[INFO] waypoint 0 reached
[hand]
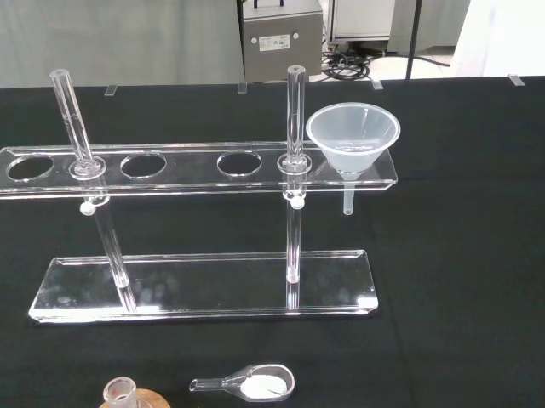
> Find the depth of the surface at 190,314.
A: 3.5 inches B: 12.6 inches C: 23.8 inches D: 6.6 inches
C
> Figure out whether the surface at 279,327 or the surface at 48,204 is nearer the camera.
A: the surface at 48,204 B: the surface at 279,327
B
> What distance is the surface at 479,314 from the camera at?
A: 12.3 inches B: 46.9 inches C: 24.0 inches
C
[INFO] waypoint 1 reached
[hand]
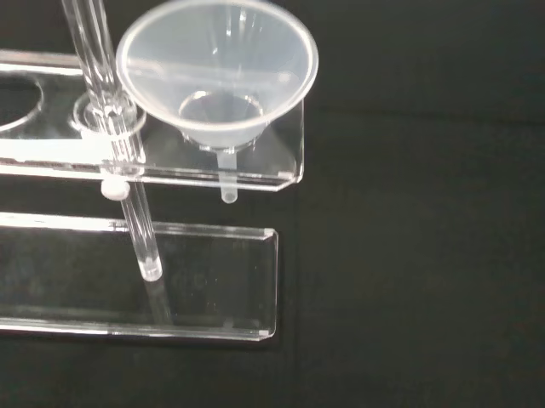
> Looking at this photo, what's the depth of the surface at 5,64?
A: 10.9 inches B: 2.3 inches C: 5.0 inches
A
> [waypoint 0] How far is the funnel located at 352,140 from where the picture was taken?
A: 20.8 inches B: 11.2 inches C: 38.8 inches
A
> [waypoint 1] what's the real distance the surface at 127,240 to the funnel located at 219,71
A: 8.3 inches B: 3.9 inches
A
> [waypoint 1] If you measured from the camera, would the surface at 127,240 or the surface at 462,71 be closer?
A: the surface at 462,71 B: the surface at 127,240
B
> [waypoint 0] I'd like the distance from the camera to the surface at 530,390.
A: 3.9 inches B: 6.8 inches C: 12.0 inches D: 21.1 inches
D
